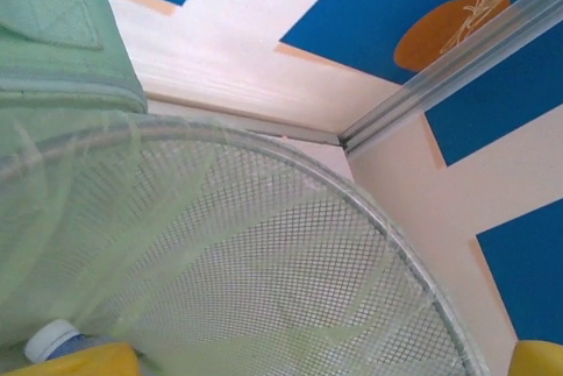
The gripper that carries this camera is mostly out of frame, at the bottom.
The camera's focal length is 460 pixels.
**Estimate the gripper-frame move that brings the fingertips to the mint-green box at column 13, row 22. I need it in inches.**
Travel 5.5 in to the left, 2.1 in up and 5.8 in forward.

